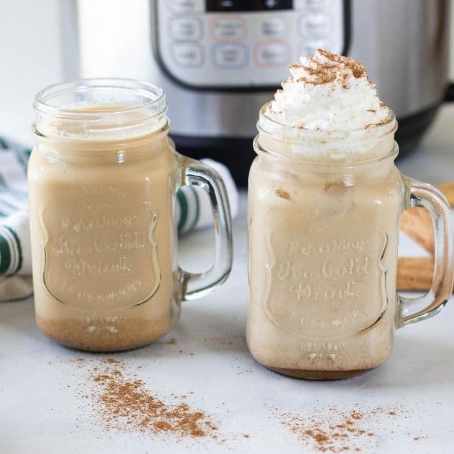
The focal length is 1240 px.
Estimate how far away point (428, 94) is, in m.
0.853
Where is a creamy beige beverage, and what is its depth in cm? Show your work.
Position in the image: (324, 225)
Edge pixels: (319, 375), (329, 54)
Span in the image = sqrt((329 - 319)**2 + (375 - 54)**2) = 321 px
Actual span ~ 15.4 cm
Depth = focal length * actual span / span in the image = 1240 * 15.4 / 321 = 59.5 cm
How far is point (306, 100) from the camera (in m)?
0.584
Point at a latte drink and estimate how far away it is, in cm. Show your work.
Position in the image: (107, 217)
Edge pixels: (104, 81), (111, 349)
Span in the image = sqrt((111 - 104)**2 + (349 - 81)**2) = 268 px
Actual span ~ 13.5 cm
Depth = focal length * actual span / span in the image = 1240 * 13.5 / 268 = 62.5 cm
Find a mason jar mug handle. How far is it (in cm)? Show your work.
Position in the image: (220, 226)
Edge pixels: (208, 166), (209, 292)
Span in the image = sqrt((209 - 208)**2 + (292 - 166)**2) = 126 px
Actual span ~ 6.6 cm
Depth = focal length * actual span / span in the image = 1240 * 6.6 / 126 = 65.0 cm
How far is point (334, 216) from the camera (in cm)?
58.8
